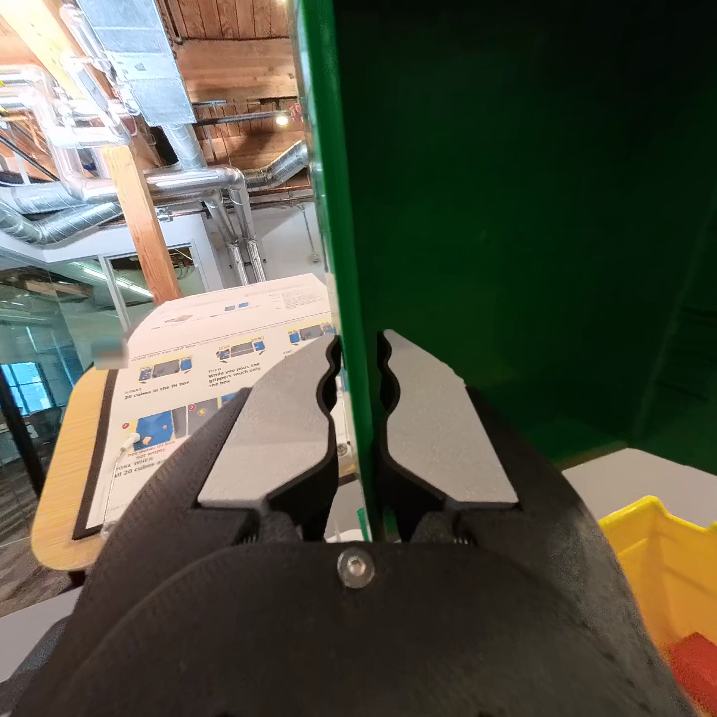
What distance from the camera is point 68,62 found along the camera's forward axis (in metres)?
1.541

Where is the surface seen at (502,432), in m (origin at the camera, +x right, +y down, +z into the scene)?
(0.037, 0.019, 0.078)

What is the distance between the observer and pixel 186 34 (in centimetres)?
233.5

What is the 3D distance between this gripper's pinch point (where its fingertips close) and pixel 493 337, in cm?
9.2

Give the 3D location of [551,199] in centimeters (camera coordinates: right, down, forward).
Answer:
(10.7, -8.8, 16.6)

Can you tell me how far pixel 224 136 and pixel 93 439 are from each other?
4.375 meters

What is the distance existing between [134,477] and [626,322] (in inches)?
16.02

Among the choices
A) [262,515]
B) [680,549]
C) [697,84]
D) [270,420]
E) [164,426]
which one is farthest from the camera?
[164,426]

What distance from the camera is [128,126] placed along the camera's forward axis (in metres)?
2.389

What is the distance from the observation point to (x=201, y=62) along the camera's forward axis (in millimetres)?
2394

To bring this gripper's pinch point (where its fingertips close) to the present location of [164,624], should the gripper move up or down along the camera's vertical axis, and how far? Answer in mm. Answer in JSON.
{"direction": "down", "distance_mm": 48}

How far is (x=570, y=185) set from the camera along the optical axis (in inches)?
6.53

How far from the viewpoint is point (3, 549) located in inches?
86.90

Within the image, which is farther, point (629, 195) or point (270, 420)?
point (629, 195)

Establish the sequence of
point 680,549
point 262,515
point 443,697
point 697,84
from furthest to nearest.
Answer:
point 680,549
point 697,84
point 262,515
point 443,697

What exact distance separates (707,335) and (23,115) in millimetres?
4081

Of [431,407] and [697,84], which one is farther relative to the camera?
[697,84]

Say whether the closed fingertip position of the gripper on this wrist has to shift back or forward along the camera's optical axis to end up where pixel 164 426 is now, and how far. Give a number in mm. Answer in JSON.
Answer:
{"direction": "forward", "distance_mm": 167}

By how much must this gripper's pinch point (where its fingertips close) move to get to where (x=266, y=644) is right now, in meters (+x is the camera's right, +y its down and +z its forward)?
(-0.013, 0.049, -0.102)

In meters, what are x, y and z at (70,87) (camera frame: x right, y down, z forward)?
(-1.855, -1.739, 1.934)

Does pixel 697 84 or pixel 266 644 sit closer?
pixel 266 644

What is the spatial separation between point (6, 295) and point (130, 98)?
11.221 feet

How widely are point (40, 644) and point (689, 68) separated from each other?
775mm

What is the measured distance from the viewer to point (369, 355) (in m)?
0.164

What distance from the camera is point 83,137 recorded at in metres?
1.976

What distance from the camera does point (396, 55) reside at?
0.128 m

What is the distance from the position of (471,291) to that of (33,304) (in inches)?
225.81
